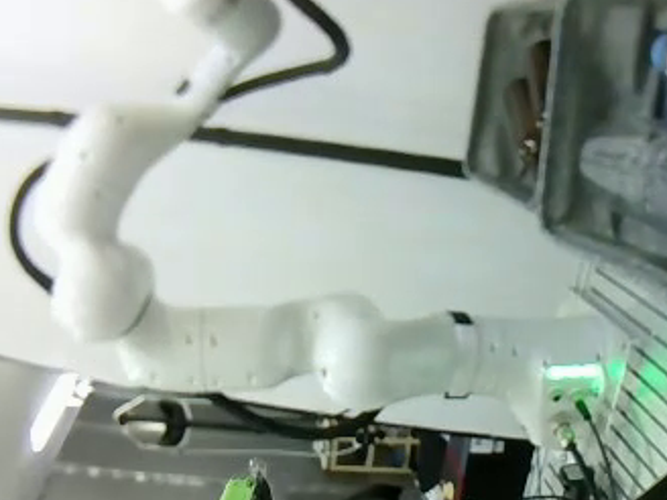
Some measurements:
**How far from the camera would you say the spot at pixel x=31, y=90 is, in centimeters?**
approx. 136.1 cm

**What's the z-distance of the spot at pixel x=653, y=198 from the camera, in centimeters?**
approx. 48.0 cm

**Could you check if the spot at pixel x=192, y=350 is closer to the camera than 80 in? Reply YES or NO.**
YES

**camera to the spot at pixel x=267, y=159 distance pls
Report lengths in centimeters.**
approx. 140.3 cm

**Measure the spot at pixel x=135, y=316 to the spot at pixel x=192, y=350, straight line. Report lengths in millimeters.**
approx. 81 mm

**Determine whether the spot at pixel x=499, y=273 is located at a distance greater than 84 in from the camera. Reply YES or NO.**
NO

